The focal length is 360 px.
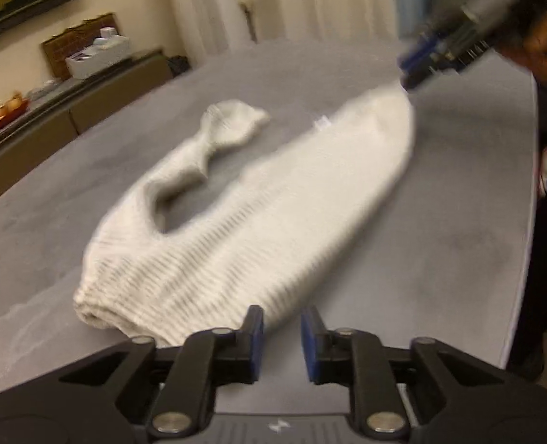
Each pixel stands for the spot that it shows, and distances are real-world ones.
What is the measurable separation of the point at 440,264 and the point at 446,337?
52 mm

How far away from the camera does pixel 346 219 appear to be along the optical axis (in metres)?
0.229

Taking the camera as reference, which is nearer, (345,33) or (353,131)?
(353,131)

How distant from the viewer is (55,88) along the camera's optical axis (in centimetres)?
134.1

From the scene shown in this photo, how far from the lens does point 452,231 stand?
0.217 metres

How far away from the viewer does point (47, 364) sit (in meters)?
0.201

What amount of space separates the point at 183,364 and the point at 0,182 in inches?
57.00

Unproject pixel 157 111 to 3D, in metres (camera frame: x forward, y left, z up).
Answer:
(0.551, 0.187, 0.179)

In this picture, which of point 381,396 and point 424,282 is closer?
point 381,396

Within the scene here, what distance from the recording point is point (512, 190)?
0.234 m

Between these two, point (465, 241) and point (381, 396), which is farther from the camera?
point (465, 241)

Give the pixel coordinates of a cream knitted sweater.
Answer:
(258, 205)

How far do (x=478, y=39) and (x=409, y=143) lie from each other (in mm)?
116

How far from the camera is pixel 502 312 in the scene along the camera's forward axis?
0.163m

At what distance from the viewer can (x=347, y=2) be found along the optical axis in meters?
1.577

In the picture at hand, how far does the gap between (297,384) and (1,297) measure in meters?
0.293

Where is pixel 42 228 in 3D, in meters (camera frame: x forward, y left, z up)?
(0.349, 0.259, -0.005)

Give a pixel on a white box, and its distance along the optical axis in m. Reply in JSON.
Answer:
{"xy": [98, 55], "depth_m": 1.291}

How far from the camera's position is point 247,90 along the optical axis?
529 mm
